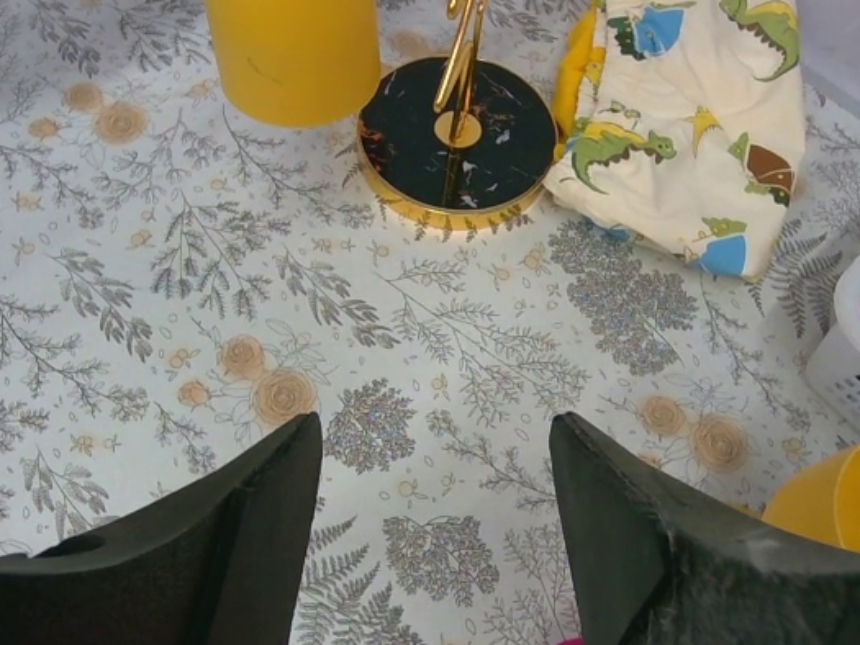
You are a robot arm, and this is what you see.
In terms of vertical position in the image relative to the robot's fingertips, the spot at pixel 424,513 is further down.
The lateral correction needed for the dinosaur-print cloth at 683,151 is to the right.
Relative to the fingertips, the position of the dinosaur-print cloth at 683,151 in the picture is higher.
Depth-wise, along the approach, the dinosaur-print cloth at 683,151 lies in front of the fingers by 0.32m.
